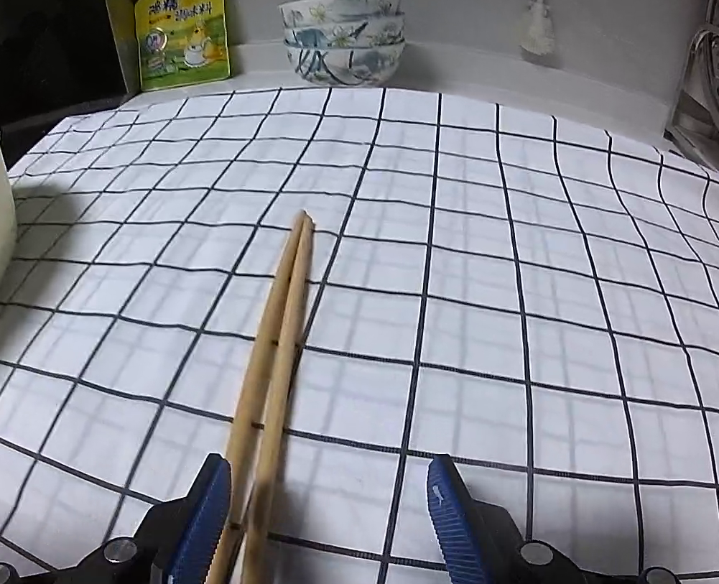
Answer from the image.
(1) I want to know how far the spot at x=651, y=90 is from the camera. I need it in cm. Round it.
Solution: Around 41 cm.
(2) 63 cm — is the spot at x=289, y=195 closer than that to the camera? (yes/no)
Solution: Yes.
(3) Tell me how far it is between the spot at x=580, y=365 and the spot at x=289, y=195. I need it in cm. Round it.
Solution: Around 19 cm.
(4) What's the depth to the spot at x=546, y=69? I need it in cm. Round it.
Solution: Around 43 cm.
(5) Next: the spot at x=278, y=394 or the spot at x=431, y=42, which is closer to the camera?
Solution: The spot at x=278, y=394.
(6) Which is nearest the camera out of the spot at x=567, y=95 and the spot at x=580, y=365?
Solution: The spot at x=580, y=365.
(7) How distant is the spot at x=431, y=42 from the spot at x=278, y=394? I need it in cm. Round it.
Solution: Around 45 cm.
